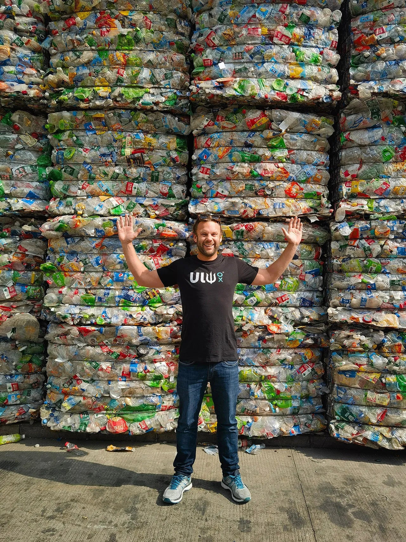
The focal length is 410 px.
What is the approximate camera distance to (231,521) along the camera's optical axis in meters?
2.49

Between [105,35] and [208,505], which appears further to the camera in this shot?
[105,35]

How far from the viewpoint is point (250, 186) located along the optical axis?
131 inches

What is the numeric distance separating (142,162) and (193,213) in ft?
1.95

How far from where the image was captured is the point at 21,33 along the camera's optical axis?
3.40 m

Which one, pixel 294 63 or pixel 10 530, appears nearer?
pixel 10 530

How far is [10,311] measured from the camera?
3.52 metres

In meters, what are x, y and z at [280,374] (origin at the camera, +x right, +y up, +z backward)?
(0.64, -0.85, -3.40)

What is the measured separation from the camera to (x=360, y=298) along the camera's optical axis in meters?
3.25

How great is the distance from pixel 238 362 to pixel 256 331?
286mm

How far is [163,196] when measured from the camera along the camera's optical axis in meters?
3.45

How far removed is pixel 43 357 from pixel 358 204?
9.72ft

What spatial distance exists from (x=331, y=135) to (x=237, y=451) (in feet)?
8.80

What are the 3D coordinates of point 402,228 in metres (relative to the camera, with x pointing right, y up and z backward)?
(1.55, 0.33, -3.22)

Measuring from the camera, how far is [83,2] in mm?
3254

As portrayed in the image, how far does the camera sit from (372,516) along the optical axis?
2.56m

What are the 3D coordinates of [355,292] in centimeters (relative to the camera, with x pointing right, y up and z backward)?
(121, -17, -329)

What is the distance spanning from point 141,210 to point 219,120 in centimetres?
96

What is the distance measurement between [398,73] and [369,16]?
514 millimetres

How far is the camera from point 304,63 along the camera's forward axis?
3.22 metres

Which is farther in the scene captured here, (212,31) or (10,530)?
(212,31)
